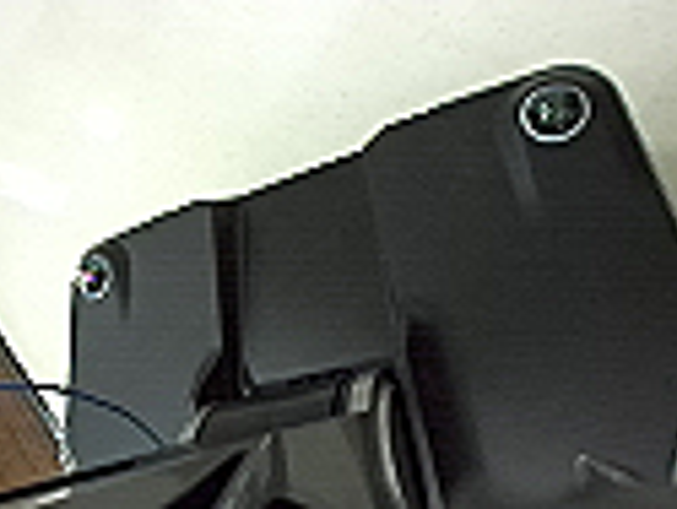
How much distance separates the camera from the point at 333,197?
21.03 inches

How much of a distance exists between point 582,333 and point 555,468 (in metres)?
0.105

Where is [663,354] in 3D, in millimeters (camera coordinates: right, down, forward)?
(238, 74, 354)

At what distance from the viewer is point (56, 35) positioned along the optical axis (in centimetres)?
100.5

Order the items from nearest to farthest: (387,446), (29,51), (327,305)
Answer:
1. (387,446)
2. (327,305)
3. (29,51)

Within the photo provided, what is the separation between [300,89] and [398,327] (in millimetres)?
525

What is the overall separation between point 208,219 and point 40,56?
0.758 meters

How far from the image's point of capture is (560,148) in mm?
398

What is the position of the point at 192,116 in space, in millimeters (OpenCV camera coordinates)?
(-259, -246, 872)

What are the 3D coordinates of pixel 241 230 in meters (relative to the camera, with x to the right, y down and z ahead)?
(-0.115, -0.029, 0.580)

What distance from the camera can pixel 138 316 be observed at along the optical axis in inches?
22.75

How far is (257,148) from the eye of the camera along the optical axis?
0.841 metres

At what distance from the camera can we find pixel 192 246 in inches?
22.29

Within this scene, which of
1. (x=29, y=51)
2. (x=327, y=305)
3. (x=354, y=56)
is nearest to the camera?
(x=327, y=305)

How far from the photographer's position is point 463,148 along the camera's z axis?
1.429 feet

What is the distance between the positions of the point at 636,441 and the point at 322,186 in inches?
14.62

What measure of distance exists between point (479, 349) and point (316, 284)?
0.187 metres

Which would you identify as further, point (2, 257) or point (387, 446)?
point (2, 257)

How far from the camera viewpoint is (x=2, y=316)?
1.097 metres

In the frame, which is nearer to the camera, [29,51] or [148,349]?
[148,349]

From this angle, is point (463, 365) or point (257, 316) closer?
point (463, 365)

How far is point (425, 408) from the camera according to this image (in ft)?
1.277

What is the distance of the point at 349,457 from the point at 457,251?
0.632 feet
